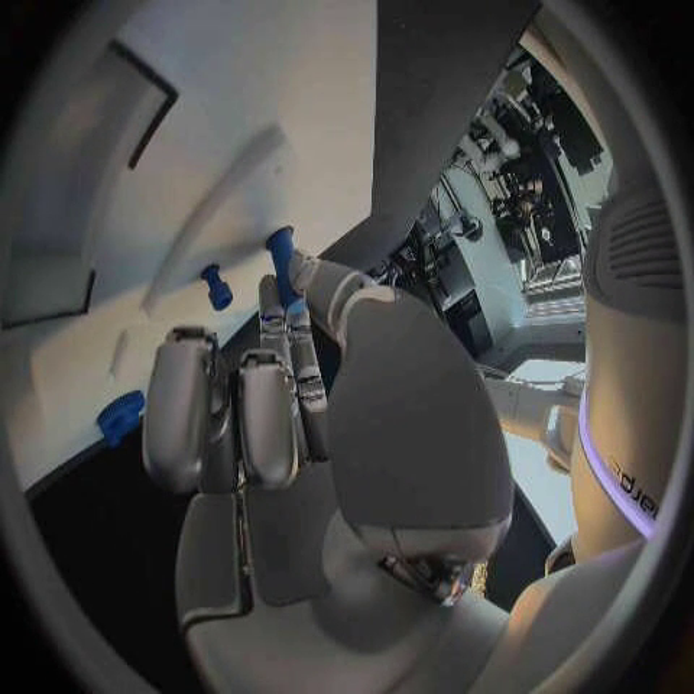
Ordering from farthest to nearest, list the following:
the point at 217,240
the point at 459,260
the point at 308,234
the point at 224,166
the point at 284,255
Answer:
the point at 459,260
the point at 308,234
the point at 284,255
the point at 217,240
the point at 224,166

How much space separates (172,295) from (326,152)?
11.1cm

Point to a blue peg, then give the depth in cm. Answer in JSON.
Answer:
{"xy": [282, 265], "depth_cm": 12.1}

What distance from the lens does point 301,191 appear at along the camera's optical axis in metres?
0.10

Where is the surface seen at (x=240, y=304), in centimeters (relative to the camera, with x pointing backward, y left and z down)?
(-18.2, 10.3, -3.4)

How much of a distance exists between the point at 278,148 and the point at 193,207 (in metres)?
0.04

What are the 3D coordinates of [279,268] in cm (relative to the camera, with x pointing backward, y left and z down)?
(-12.2, 4.1, -4.1)

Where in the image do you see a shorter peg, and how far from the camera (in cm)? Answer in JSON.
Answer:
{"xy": [214, 285], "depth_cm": 9.6}

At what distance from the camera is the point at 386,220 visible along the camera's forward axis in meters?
0.27

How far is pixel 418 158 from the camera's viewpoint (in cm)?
15.1

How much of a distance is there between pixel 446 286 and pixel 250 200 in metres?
1.39

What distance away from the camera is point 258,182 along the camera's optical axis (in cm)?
7.4

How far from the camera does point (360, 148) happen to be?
10.1 centimetres

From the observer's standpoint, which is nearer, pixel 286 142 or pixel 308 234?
pixel 286 142

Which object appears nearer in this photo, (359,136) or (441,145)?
(359,136)

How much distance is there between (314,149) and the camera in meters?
0.08

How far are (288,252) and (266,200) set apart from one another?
0.113 ft

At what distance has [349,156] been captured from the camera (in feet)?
0.34

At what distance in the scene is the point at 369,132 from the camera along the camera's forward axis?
91 mm
